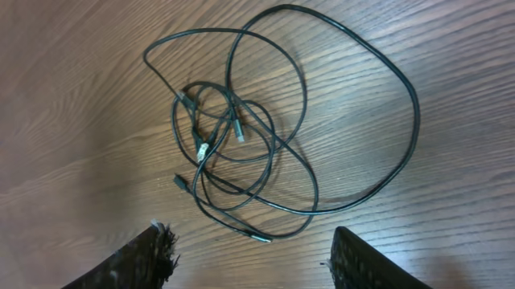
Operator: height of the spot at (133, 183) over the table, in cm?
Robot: 0.0
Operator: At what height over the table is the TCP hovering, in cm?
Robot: 22.0
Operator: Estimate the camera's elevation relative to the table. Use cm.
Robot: 29.5
